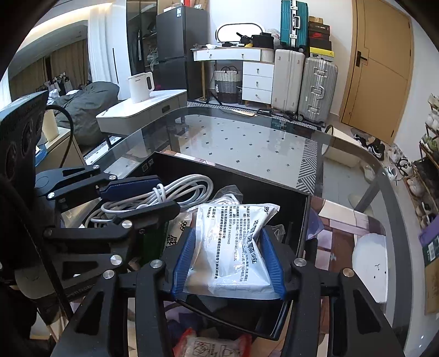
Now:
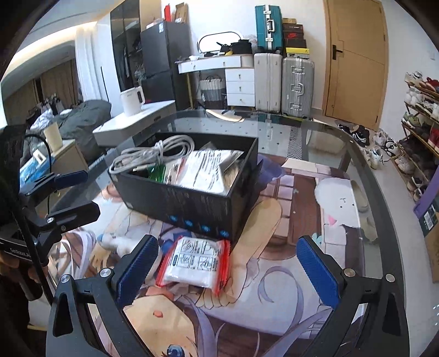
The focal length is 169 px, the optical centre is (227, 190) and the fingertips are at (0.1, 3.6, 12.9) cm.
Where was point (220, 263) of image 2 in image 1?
out of view
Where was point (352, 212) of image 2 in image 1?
[382, 283]
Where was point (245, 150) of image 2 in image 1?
[282, 205]
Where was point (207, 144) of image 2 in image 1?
[227, 186]
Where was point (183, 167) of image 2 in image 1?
[193, 229]
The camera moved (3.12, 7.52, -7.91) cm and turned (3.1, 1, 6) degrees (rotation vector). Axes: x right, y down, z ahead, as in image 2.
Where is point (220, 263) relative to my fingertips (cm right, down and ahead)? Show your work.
In image 1: out of view, so can't triangulate
Estimated depth: about 14.9 cm
Right of the camera: about -0.7 cm
Down from the camera: about 6.9 cm
Offset = (right, down, depth) - fingertips = (-0.7, 6.9, 14.9) - (0.1, 3.6, 12.9) = (-0.8, 3.3, 2.0) cm
If I closed now, would that point be between the fingertips? no
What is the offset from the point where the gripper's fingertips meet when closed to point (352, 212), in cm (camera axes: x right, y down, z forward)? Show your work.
In image 1: (382, 283)
Lens distortion: too large to triangulate
Estimated depth: about 20.0 cm
Right of the camera: about 18.6 cm
Down from the camera: about 3.4 cm
Offset = (right, down, depth) - fingertips = (18.6, 3.4, 20.0) - (0.1, 3.6, 12.9) = (18.5, -0.2, 7.1) cm
If I closed now, would that point be between the fingertips? no
